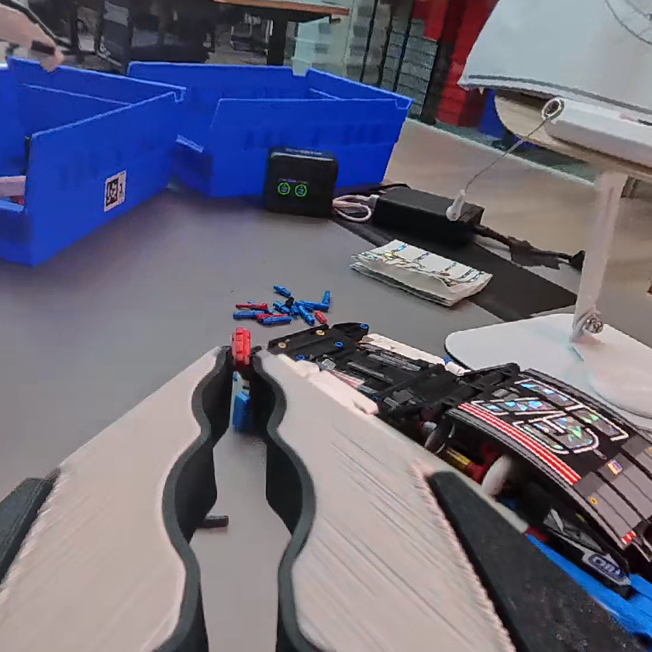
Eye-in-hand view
Q: Work out how far point column 74, row 433 is from the camera's viewpoint. Give it in mm.
A: 318
Q: Next, the distance between point column 499, row 75 and point column 169, row 295. Give it in mm.
A: 272
Q: point column 499, row 75 vs point column 641, row 319, which is further away
A: point column 641, row 319
Q: If I'm looking through this camera, how far away is point column 169, row 295, in mm?
A: 482
Q: i need the depth for point column 57, row 350
Give it in mm.
A: 388
Q: What distance is there between point column 57, row 350 and point column 74, row 433, in mm?
A: 91
Q: hey which is further back, point column 36, row 141 or point column 322, row 488
A: point column 36, row 141
